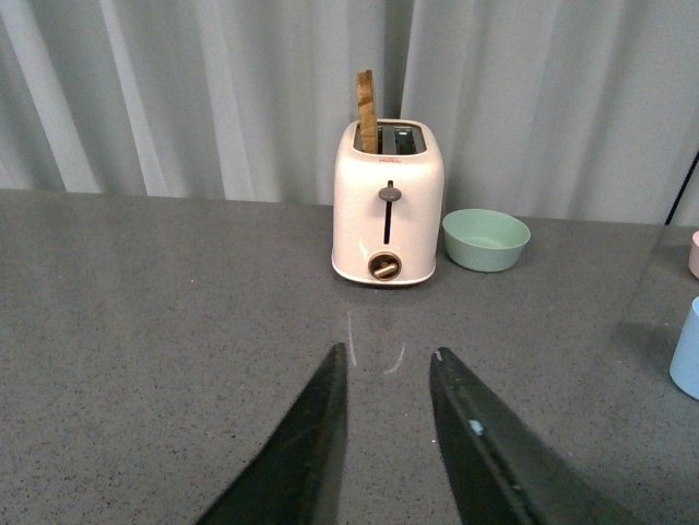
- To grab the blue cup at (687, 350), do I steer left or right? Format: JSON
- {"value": "right"}
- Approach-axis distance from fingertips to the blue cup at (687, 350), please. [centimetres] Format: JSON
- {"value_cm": 23.5}
